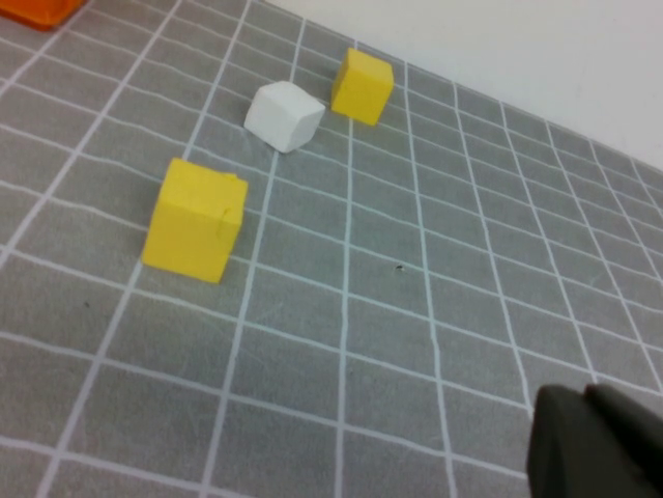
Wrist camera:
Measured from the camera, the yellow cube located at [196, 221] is 10.0 inches away.
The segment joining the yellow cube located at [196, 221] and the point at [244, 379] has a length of 2.6 inches.
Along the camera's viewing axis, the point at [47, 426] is 8.0 inches out.
